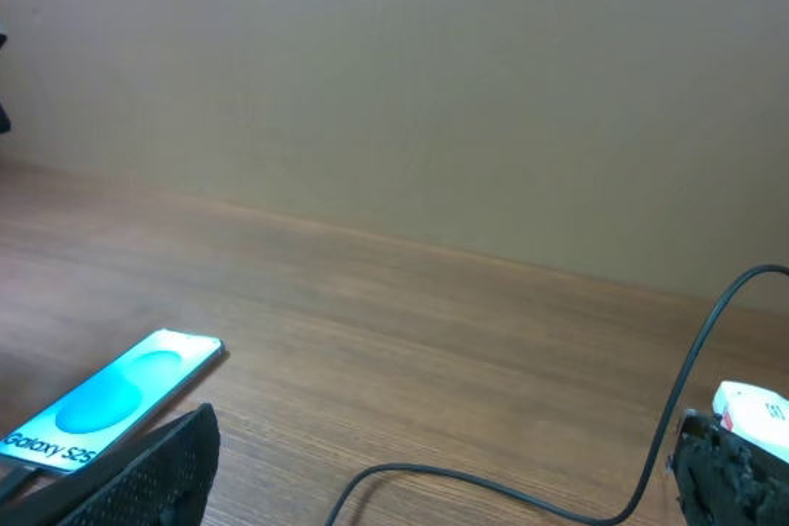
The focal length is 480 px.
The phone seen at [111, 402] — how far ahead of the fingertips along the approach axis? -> 185 millimetres
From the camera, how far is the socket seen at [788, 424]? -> 303 millimetres
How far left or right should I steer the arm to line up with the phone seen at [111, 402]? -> Left 238 millimetres
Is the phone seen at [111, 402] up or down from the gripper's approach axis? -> Down
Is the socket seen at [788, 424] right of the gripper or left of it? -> Right
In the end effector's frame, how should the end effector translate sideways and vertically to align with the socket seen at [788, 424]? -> Right 219 millimetres, then down 150 millimetres
